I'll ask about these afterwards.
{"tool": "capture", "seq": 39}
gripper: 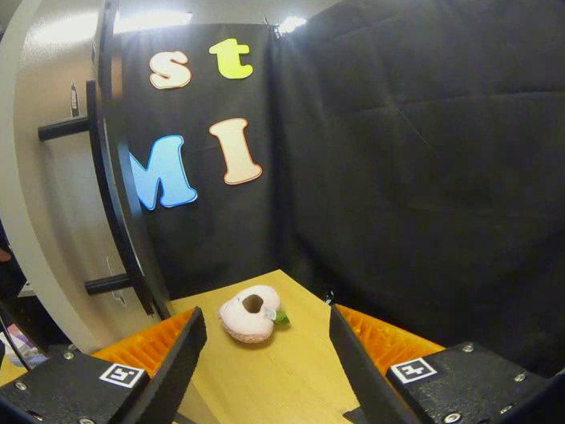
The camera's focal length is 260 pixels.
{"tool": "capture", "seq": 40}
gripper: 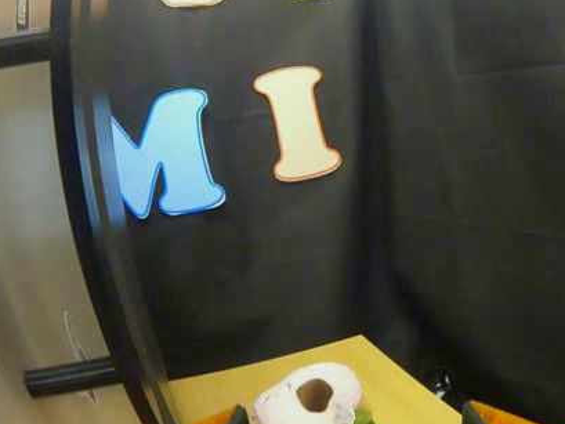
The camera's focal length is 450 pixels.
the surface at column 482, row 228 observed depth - 33.0 in.
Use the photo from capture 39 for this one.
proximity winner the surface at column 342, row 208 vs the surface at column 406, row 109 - The surface at column 406, row 109.
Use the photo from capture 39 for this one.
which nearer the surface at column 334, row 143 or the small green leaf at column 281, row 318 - The small green leaf at column 281, row 318.
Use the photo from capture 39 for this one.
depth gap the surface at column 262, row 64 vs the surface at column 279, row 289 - 10.1 in.
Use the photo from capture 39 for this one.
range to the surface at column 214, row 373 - 17.7 in.
